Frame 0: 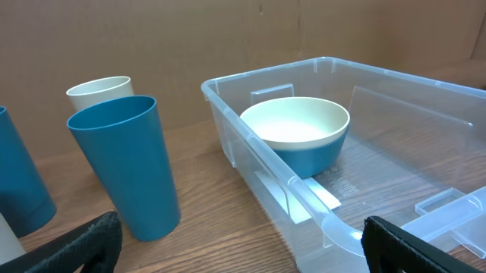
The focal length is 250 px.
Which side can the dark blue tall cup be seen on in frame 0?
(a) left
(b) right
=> a
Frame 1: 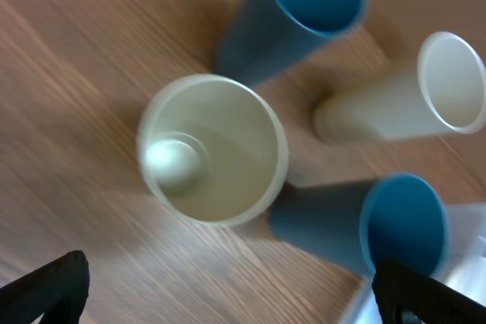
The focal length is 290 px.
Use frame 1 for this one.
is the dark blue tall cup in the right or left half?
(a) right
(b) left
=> a
